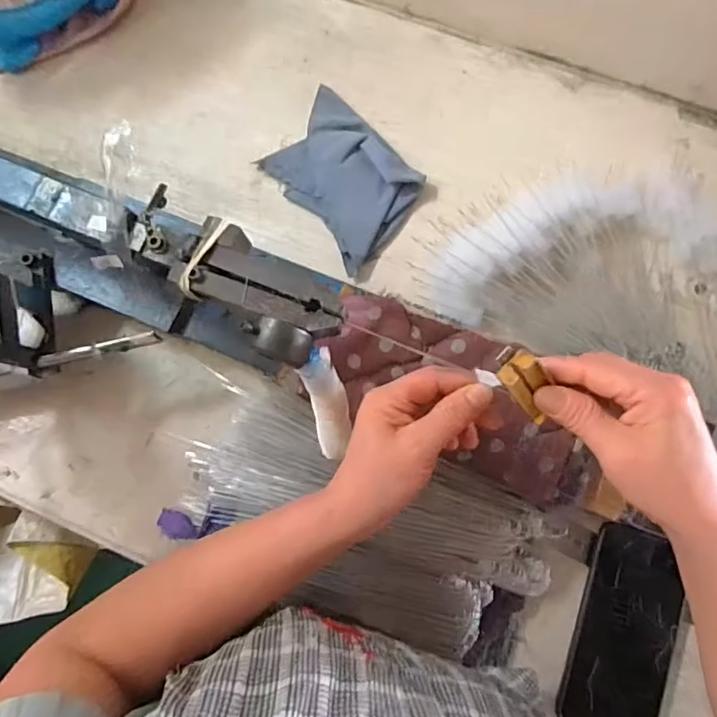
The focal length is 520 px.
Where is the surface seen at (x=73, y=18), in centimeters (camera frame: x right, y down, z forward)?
(-30.7, -37.0, 57.0)

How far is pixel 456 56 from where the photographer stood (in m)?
0.53

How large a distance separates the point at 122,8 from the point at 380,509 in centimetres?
60.5

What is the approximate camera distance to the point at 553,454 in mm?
394

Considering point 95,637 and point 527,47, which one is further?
point 527,47

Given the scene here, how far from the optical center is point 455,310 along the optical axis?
46.8 cm

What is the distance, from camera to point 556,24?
1.634 feet

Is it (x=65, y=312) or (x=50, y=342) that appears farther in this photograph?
(x=65, y=312)

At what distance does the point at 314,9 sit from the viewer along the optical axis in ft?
1.84

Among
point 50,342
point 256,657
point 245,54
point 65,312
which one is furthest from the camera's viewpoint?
point 245,54

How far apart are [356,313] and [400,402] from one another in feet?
0.40

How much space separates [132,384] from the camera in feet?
1.66

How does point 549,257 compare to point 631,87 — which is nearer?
point 549,257

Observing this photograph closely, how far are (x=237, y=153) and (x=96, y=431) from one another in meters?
0.31

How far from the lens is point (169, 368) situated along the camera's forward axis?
0.50 meters

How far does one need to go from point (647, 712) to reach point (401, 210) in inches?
18.73

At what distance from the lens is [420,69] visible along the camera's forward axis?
53.2cm

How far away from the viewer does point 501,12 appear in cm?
50.8

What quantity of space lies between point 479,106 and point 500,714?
0.52 m

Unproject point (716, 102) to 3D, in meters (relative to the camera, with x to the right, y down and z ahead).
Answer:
(0.353, -0.252, 0.486)

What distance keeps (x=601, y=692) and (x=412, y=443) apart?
0.29 meters

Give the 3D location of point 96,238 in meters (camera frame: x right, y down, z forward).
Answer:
(-0.173, -0.080, 0.352)

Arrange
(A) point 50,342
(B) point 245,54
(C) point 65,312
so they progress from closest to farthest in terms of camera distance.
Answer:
(A) point 50,342, (C) point 65,312, (B) point 245,54
